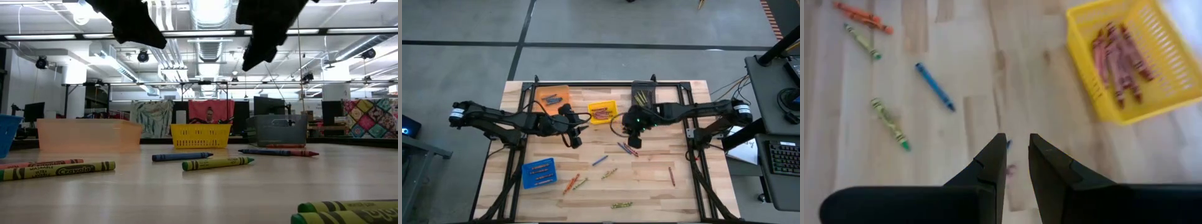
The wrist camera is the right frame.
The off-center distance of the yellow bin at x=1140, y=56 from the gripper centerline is 180 millimetres right.
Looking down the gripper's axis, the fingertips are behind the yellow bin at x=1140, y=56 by 188 millimetres.
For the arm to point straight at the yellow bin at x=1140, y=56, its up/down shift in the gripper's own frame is 29 millimetres up.
